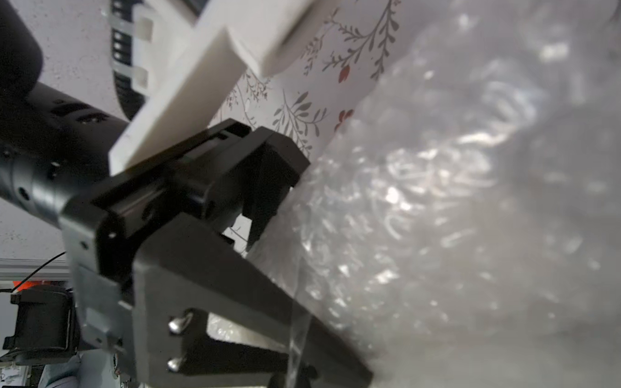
Q1. What's the depth of the bubble wrap @ (520, 235) in this frame? Give it in cm. Digits only.
A1. 5.5

Q2. Which object lies further away from the lens, the spot at (375, 137) or the spot at (358, 377)?
A2. spot at (358, 377)

Q3. Report the depth value at the spot at (483, 169). Give it in cm. Digits only.
A3. 5.2

Q4. Depth reading at the spot at (90, 234)? Give it in cm. Digits only.
A4. 8.2

